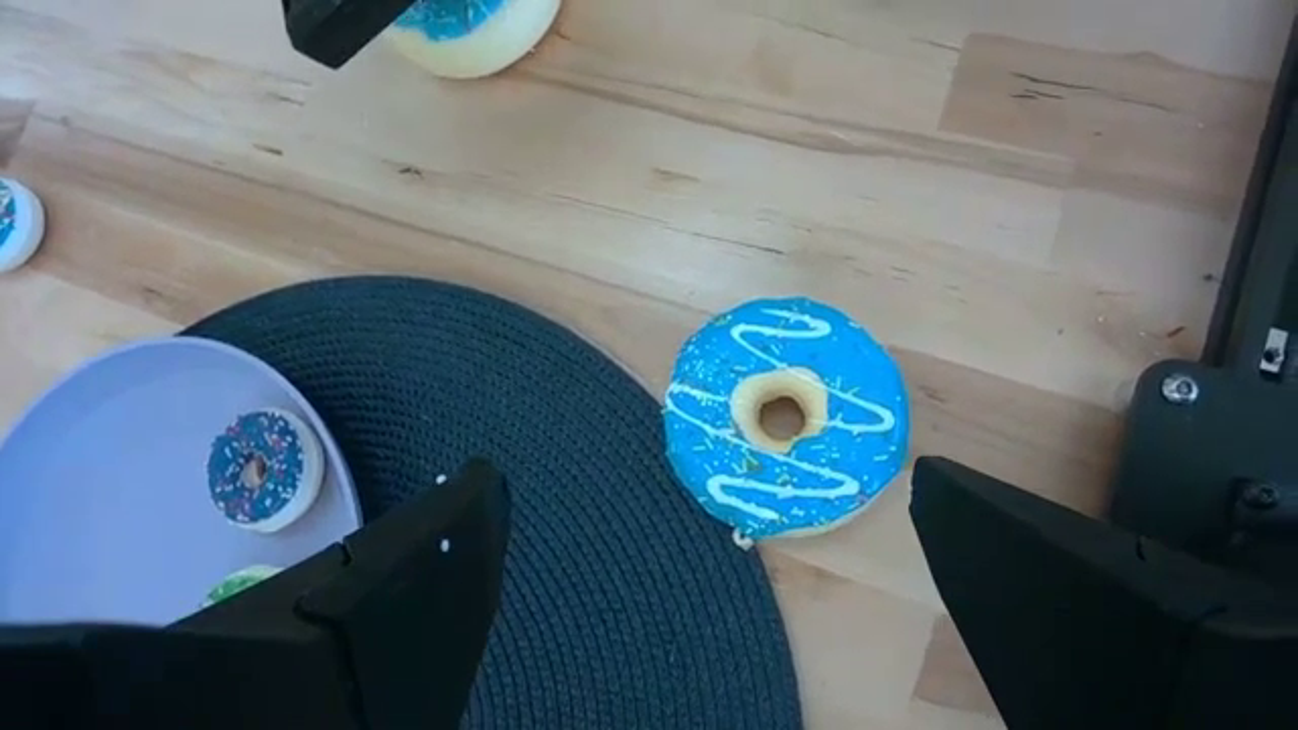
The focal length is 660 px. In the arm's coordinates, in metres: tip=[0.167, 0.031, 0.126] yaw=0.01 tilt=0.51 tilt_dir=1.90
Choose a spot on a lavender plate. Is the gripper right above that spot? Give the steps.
Lavender plate: at (118, 540)
Spot straight below the gripper: (740, 465)
Gap right in the image ≈ -0.272 m
Gap up in the image ≈ -0.034 m
Image right, in the arm's axes = (cos(yaw), sin(yaw)) = (cos(0.01), sin(0.01)) = (1.000, 0.010)
Image up, in the arm's axes = (-sin(yaw), cos(yaw)) = (-0.010, 1.000)
Move = gap right · image right + gap up · image up = -0.272 · (1.000, 0.010) + (-0.034) · (-0.010, 1.000) = (-0.272, -0.037) m
Target = tip + move = (0.167, 0.031) + (-0.272, -0.037) = (-0.105, -0.006) m
Distance to move = √((-0.272)² + (-0.037)²) = 0.275 m
Lined up (within 0.02 m)? 0.275 ≥ 0.02, so no
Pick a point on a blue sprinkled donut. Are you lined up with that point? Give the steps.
Blue sprinkled donut: at (268, 457)
Spot straight below the gripper: (740, 465)
Gap right in the image ≈ -0.186 m
Gap up in the image ≈ 0.002 m
Image right, in the arm's axes = (cos(yaw), sin(yaw)) = (cos(0.01), sin(0.01)) = (1.000, 0.010)
Image up, in the arm's axes = (-sin(yaw), cos(yaw)) = (-0.010, 1.000)
Move = gap right · image right + gap up · image up = -0.186 · (1.000, 0.010) + 0.002 · (-0.010, 1.000) = (-0.186, 0.000) m
Target = tip + move = (0.167, 0.031) + (-0.186, 0.000) = (-0.019, 0.031) m
Distance to move = √((-0.186)² + 0.000²) = 0.186 m
Lined up (within 0.02 m)? 0.186 ≥ 0.02, so no
